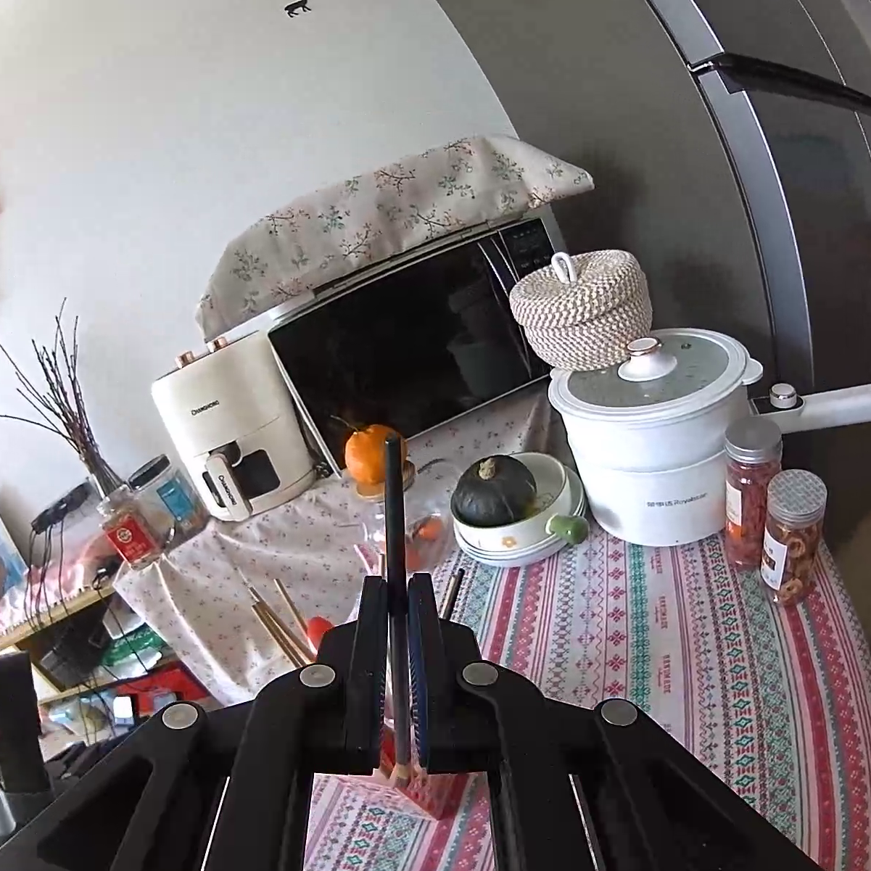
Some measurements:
**Question:** If a report wrongly lists one of the white cooker pot @ [648, 423] or the dark squash @ [495, 492] as the smaller, which one does it list?
**Answer:** The white cooker pot.

**Question:** With a close-up lens at one fixed working distance, which of the white cooker pot @ [648, 423] or the dark squash @ [495, 492] would take less scanning to image completely?
**Answer:** The dark squash.

